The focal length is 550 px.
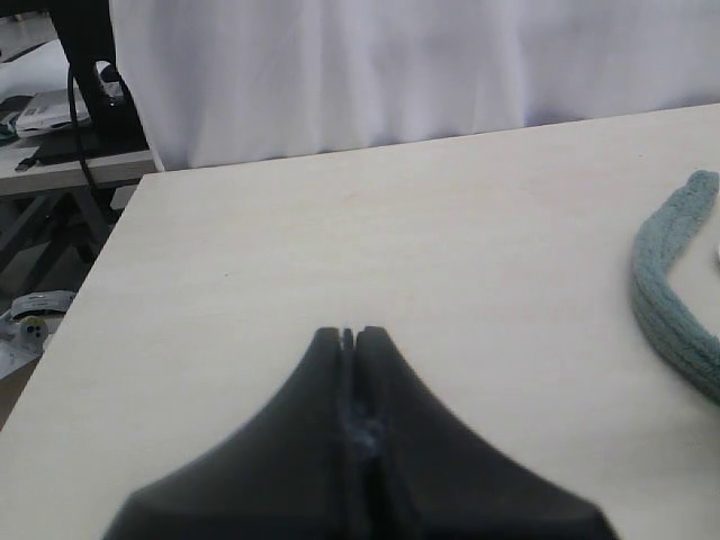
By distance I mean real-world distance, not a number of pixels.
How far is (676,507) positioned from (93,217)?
152.5cm

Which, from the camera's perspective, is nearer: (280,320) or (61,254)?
(280,320)

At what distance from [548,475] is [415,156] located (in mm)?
419

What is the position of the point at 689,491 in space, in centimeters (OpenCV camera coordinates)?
(16.7, 12.4, 28.2)

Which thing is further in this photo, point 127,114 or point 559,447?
point 127,114

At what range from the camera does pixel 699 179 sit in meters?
0.524

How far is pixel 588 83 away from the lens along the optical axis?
66.7cm

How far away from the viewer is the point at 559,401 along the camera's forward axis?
337mm

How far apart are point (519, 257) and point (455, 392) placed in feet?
0.515

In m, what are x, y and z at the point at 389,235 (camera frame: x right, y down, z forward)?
(0.030, -0.009, 0.513)

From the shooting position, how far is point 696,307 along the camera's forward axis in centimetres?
39.1

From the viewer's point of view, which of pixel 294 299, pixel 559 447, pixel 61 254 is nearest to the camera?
pixel 559 447

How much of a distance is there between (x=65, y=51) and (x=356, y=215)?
1.579 feet

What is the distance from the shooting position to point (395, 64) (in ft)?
2.079

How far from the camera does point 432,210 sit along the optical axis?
1.776 feet

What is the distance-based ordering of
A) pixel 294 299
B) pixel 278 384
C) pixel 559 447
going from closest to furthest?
1. pixel 559 447
2. pixel 278 384
3. pixel 294 299

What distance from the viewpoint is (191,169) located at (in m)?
0.707

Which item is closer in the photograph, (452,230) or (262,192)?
(452,230)

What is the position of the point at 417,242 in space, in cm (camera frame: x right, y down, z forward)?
(5.4, -0.2, 49.7)

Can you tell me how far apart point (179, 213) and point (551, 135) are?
0.436 metres

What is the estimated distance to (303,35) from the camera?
24.11 inches

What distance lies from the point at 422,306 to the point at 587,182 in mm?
247

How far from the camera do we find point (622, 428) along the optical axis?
318 millimetres
